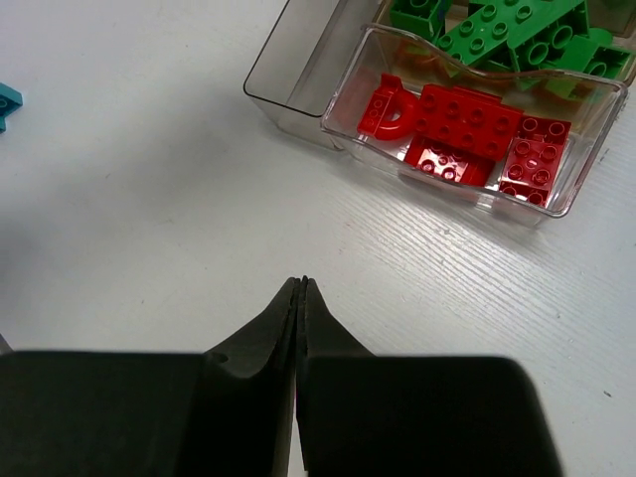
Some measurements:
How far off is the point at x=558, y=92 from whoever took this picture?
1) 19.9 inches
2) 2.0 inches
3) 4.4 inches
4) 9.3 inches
4) 9.3 inches
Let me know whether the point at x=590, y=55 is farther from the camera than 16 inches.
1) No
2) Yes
1) No
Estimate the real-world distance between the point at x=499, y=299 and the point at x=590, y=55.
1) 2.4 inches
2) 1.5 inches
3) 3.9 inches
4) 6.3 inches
4) 6.3 inches
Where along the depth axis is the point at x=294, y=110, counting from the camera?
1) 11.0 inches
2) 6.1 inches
1) 11.0 inches
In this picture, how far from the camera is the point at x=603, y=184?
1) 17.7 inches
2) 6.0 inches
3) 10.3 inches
3) 10.3 inches
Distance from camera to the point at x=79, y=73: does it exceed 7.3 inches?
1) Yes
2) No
1) Yes
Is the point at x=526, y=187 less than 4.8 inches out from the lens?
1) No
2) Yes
1) No
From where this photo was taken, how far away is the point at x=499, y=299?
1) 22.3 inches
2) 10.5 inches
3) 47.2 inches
2) 10.5 inches
